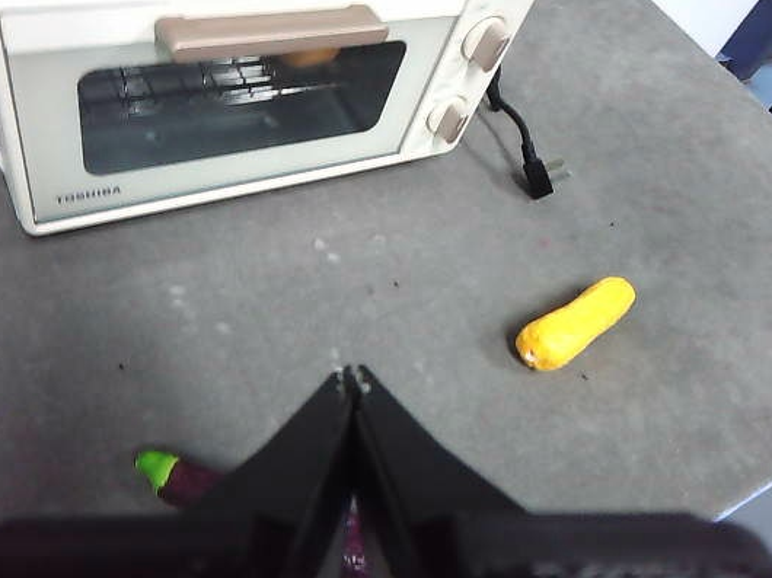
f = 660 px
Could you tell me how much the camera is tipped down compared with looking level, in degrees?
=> 52 degrees
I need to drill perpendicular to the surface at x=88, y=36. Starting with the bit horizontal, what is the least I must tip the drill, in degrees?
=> 2 degrees
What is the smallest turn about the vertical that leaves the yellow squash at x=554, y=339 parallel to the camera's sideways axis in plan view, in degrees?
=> 37 degrees
